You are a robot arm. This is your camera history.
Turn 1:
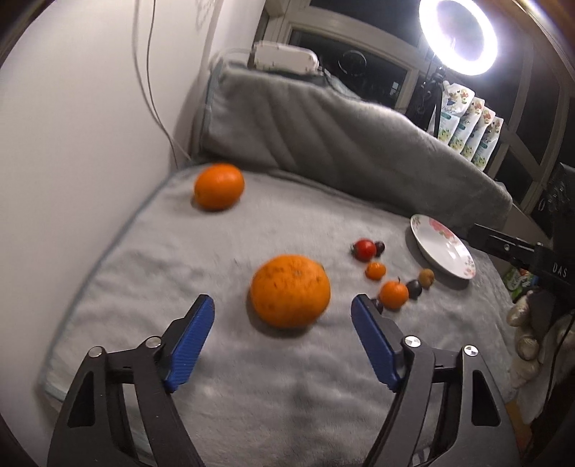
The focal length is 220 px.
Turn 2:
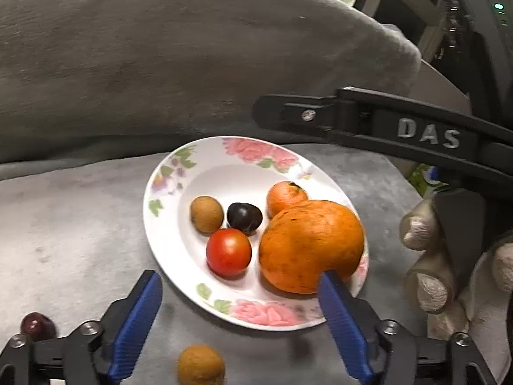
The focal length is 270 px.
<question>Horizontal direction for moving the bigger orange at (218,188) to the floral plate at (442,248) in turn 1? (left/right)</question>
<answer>right</answer>
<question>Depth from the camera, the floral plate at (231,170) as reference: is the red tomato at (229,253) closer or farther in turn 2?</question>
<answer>closer</answer>
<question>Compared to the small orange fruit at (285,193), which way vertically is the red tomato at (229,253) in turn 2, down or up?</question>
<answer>down</answer>
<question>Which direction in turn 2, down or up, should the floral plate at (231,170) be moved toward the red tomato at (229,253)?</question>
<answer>down</answer>
